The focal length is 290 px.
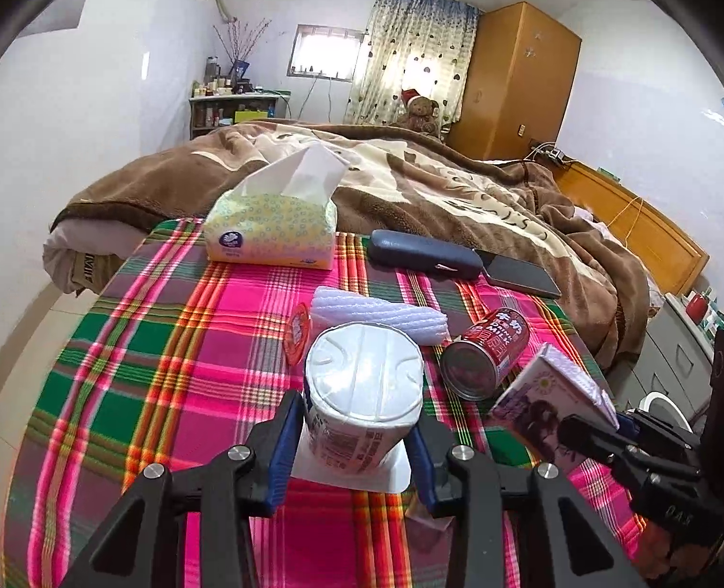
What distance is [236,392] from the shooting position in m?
0.176

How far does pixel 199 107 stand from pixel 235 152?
5.607 ft

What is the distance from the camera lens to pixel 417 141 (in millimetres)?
1370

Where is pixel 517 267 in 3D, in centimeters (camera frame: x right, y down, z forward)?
(24.0, -4.6, 40.9)

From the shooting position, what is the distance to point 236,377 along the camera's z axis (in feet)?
0.608

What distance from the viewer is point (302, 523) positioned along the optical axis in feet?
0.393

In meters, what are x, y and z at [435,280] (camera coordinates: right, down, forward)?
(0.086, -0.017, 0.338)

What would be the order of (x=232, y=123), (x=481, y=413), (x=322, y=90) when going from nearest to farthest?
1. (x=481, y=413)
2. (x=232, y=123)
3. (x=322, y=90)

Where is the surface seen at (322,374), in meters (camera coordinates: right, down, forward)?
(-0.013, 0.026, 0.094)

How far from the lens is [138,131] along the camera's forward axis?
1.114 metres

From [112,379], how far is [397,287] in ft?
0.921

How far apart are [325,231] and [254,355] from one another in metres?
0.138

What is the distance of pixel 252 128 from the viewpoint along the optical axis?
43.66 inches

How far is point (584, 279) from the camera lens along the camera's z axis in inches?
26.09

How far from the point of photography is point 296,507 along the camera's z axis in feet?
0.417

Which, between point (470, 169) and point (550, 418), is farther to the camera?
point (470, 169)

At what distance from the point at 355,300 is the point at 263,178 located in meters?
0.159

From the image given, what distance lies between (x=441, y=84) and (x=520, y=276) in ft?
7.994

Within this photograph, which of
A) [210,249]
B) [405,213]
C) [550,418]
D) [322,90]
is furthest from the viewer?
[322,90]

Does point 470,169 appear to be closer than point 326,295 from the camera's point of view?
No

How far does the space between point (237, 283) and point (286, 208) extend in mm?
89

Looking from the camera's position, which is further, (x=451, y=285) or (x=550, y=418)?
(x=451, y=285)

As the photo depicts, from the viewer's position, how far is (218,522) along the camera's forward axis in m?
0.044
